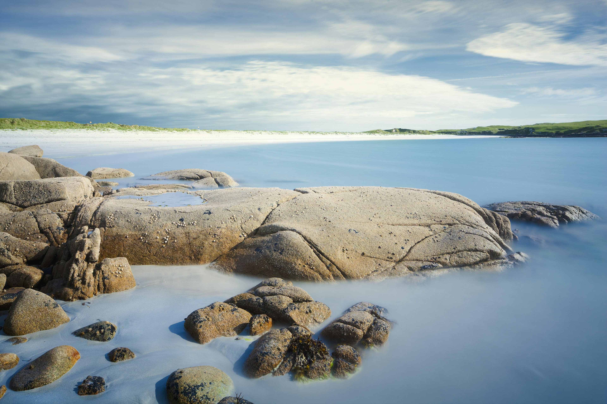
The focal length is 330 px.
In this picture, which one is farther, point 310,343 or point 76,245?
point 76,245

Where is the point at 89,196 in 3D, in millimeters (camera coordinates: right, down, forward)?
(-3962, -98, 6180)

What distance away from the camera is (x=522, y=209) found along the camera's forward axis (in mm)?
7973

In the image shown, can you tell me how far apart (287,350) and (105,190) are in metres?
8.12

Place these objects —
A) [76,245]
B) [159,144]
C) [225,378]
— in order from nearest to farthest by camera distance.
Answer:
1. [225,378]
2. [76,245]
3. [159,144]

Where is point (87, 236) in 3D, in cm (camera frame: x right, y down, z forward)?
(-291, 46, 449)

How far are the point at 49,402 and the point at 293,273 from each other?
2.70 m

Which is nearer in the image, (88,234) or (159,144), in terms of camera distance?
(88,234)

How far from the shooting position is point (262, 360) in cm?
286

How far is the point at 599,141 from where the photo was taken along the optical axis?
178 feet

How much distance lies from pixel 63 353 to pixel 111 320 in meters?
0.73

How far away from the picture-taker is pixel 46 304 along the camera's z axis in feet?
11.0

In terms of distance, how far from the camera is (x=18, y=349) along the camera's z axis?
2959 millimetres

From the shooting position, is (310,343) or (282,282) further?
(282,282)

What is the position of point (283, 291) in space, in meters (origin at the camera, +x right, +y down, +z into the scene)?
(-0.22, 1.00, 3.71)

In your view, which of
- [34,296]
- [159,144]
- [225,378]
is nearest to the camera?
[225,378]

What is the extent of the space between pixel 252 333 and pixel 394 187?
16.5ft

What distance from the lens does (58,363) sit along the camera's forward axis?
2.68 m

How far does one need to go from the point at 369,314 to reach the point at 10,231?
511 cm

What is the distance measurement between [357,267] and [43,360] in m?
3.39

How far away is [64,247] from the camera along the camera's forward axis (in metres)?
4.46

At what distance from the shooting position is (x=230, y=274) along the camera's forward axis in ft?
15.1

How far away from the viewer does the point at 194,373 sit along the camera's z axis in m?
2.65
